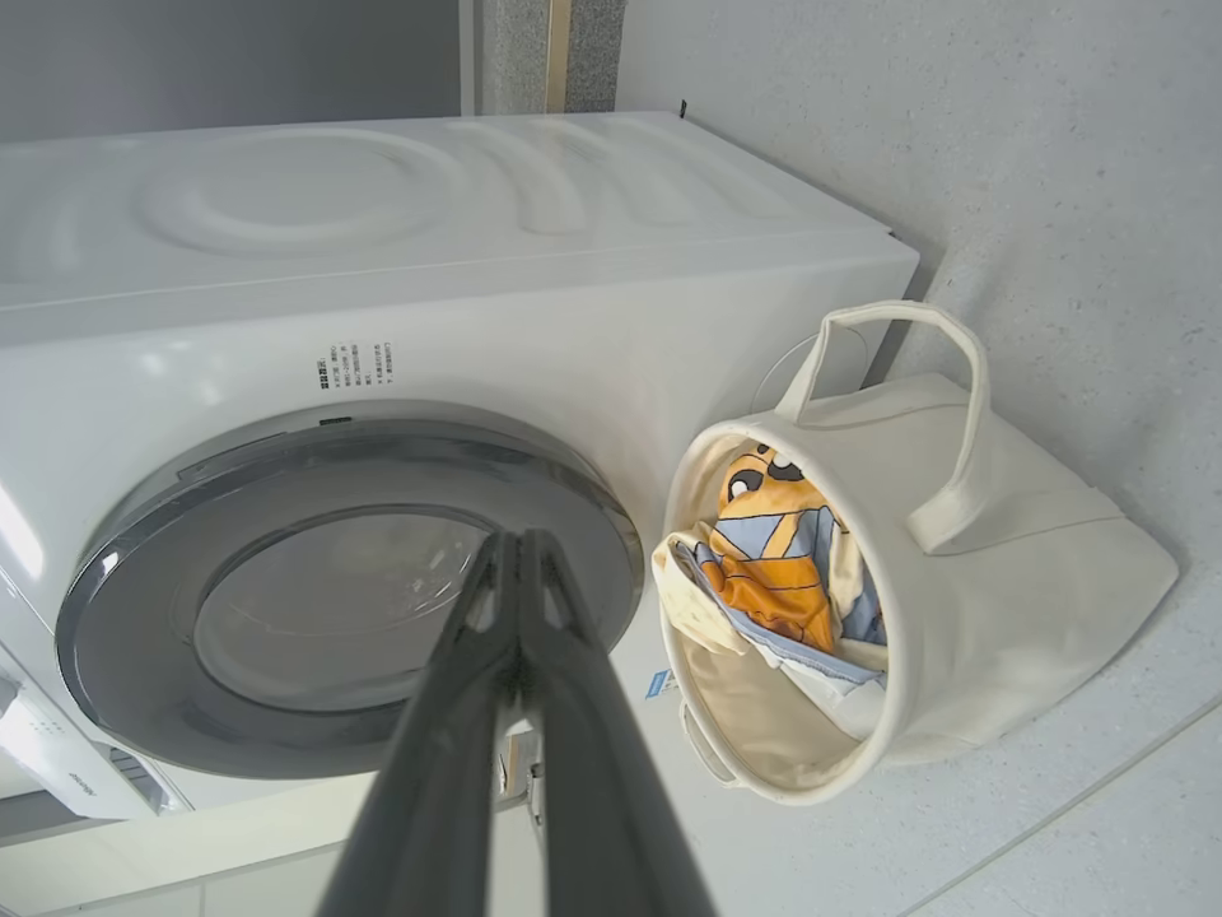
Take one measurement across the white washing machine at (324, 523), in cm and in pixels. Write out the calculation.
True span: about 71.2 cm
Opposite edges: (297, 127), (341, 773)
Span in the image = sqrt((341 - 297)^2 + (773 - 127)^2) = 647 px
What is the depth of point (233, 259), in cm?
42.5
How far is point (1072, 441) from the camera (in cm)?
44.9
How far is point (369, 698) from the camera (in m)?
0.743
